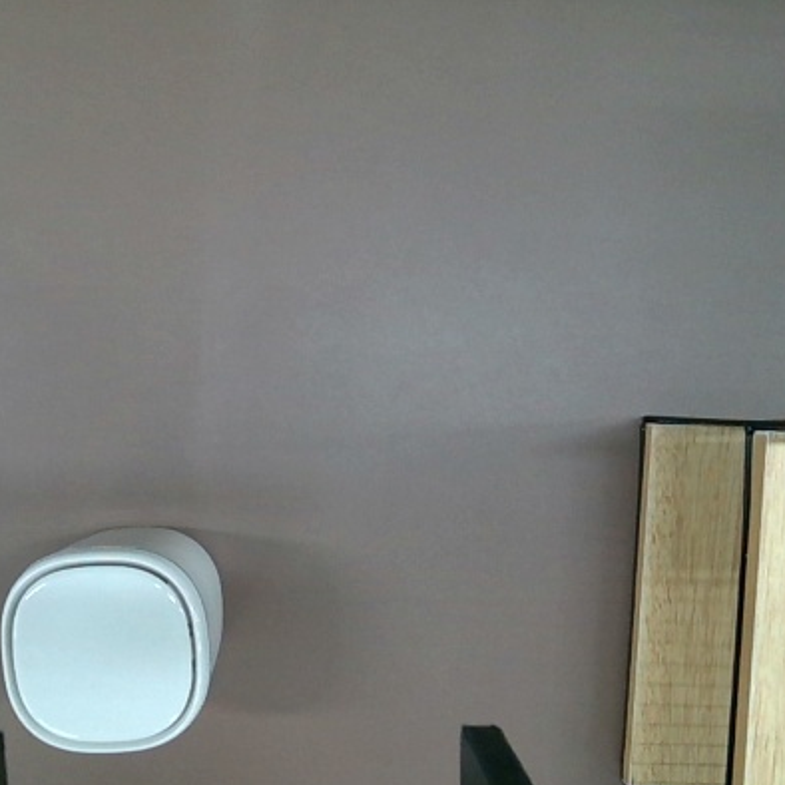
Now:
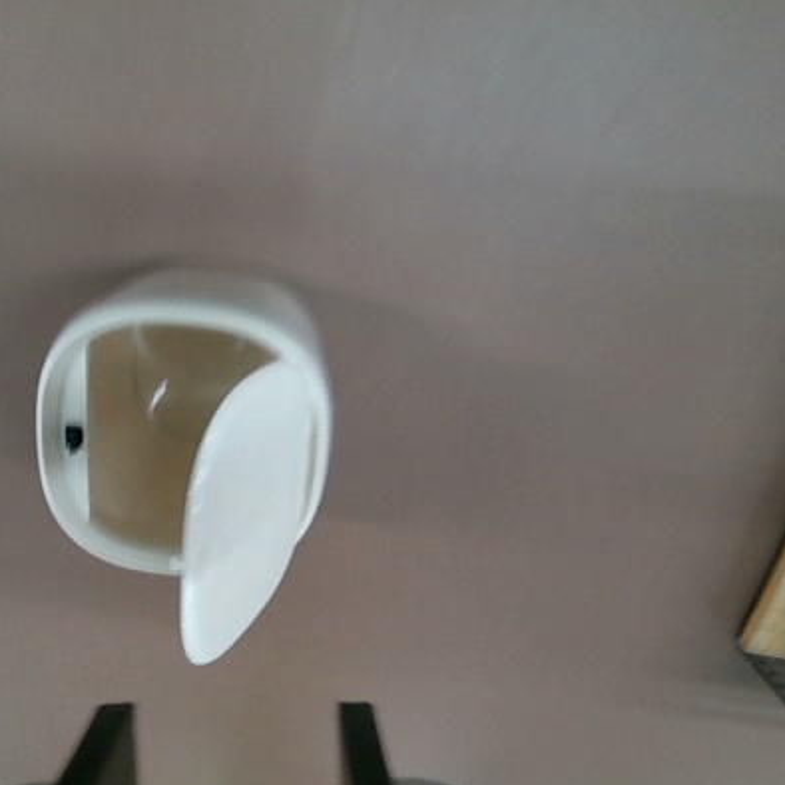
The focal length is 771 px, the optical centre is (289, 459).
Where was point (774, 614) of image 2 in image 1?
[637, 749]
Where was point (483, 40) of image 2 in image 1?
[296, 356]
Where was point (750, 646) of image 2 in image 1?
[630, 781]
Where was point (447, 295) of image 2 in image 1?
[308, 524]
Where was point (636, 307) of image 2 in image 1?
[449, 514]
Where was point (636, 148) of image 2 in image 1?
[417, 406]
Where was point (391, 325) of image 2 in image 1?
[272, 552]
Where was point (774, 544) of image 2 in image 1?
[620, 688]
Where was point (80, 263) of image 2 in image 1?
[41, 536]
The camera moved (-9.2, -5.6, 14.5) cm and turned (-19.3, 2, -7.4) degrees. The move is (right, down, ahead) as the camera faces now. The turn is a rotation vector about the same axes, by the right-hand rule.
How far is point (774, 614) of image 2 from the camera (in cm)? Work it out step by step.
Match in image 1: (637, 749)
Lens distortion: small
Corrected for the turn = (637, 749) rotated by (19.3, -2, 7.4) degrees = (561, 512)
Shift in x = 561 - 774 = -213 px
Pixels from centre = 561 - 289 = 272 px
Depth = (focal length · move right - pixels from centre · move ahead) / shift = (771 · (-9.2) - 272 · 14.5) / (-213) = (-7093.2 - 3944) / (-213) = -11037.2 / (-213) = 51.8 cm
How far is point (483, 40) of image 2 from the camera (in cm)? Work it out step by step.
Match in image 1: (296, 356)
Lens distortion: small
Corrected for the turn = (296, 356) rotated by (19.3, -2, 7.4) degrees = (301, 69)
Shift in x = 301 - 483 = -182 px
Pixels from centre = 301 - 289 = 12 px
Depth = (focal length · move right - pixels from centre · move ahead) / shift = (771 · (-9.2) - 12 · 14.5) / (-182) = (-7093.2 - 174) / (-182) = -7267.2 / (-182) = 39.9 cm
